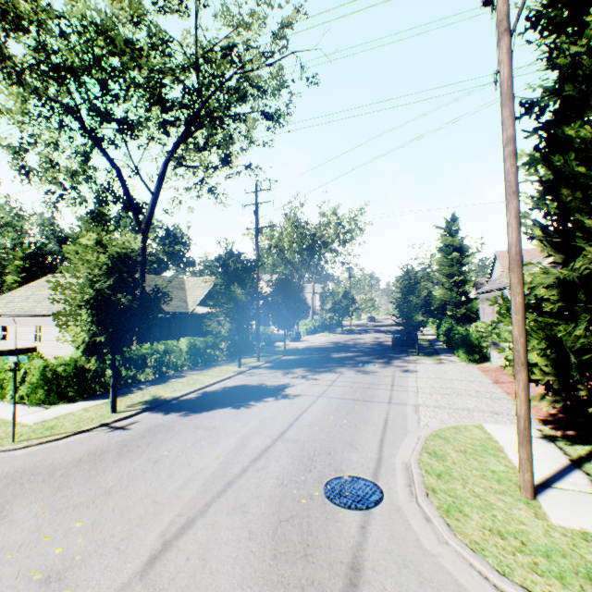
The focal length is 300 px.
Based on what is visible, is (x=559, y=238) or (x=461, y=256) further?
(x=461, y=256)

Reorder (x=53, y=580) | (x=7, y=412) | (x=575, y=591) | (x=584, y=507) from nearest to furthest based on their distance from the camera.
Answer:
(x=575, y=591) → (x=53, y=580) → (x=584, y=507) → (x=7, y=412)

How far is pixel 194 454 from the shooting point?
23.7ft

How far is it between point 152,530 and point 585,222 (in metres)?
10.2

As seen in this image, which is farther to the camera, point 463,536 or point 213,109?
point 213,109

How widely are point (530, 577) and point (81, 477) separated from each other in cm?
792

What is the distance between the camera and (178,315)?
3091 cm

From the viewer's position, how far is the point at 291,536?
14.9ft

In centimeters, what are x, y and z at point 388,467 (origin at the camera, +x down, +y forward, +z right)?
(380, 655, 204)

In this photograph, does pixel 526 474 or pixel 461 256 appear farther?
pixel 461 256

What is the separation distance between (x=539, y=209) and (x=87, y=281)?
13.0 meters

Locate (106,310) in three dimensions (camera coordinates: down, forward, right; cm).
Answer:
(46, 959, -613)

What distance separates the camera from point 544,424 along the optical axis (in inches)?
345

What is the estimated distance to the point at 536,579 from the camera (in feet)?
12.1

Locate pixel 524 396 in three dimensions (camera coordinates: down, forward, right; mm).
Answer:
(1793, 5289, 4091)

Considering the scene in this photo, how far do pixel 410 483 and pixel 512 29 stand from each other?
351 inches

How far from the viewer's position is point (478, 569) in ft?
12.8

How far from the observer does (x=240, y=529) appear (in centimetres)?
472

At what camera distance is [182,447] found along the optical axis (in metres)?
7.64

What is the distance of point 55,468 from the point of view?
21.9 ft

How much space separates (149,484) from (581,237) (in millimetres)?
10819

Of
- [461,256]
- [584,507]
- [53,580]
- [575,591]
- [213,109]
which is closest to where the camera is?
[575,591]

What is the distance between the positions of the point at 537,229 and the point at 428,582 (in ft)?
25.2
